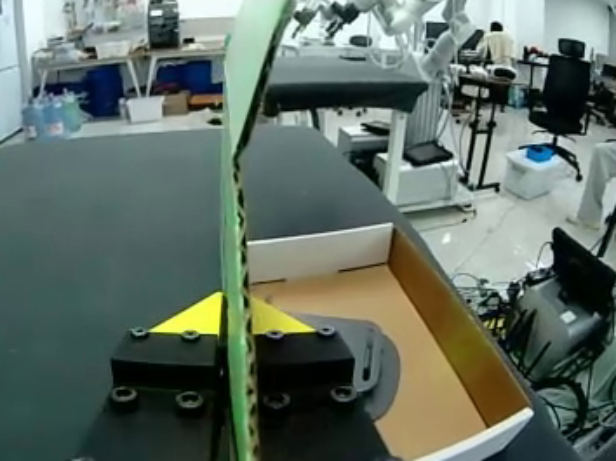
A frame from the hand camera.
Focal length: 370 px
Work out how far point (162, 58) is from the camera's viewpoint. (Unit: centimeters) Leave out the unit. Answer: 379.0
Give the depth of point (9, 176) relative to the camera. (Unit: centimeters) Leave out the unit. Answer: 44.0
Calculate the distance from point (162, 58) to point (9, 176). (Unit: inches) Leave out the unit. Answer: 160.7
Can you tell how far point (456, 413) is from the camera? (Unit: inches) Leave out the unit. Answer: 7.4
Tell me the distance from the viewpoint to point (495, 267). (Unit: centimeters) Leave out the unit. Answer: 160.6
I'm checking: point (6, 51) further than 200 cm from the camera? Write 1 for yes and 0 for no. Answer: 1
